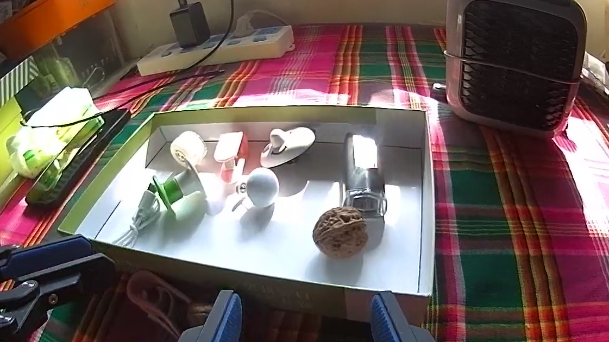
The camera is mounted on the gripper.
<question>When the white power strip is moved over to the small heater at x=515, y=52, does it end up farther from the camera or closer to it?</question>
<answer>Closer</answer>
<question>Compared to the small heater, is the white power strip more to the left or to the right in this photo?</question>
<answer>Left</answer>
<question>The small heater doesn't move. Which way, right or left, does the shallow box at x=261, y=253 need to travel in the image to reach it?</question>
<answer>Right</answer>
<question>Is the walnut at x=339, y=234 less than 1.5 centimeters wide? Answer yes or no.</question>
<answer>No</answer>
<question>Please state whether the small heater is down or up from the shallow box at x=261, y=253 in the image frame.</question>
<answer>Up</answer>
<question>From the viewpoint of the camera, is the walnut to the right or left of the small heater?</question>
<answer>Left</answer>
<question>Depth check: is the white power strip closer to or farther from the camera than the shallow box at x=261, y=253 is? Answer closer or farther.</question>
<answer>Farther</answer>
